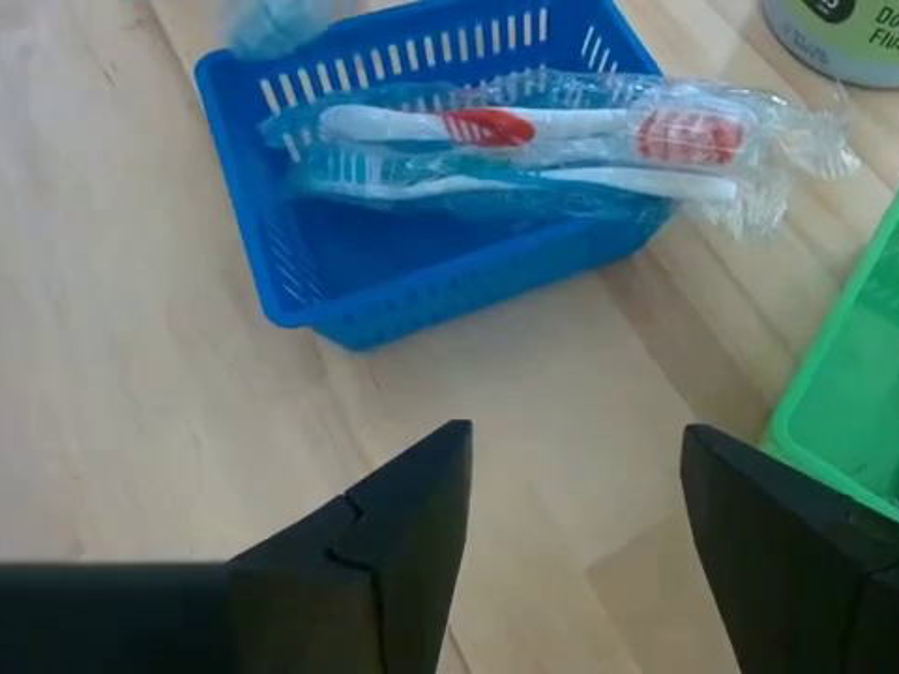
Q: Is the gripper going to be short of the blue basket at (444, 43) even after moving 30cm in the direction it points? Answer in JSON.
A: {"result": false}
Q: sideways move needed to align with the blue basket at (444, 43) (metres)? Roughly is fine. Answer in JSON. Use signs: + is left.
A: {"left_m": 0.05}
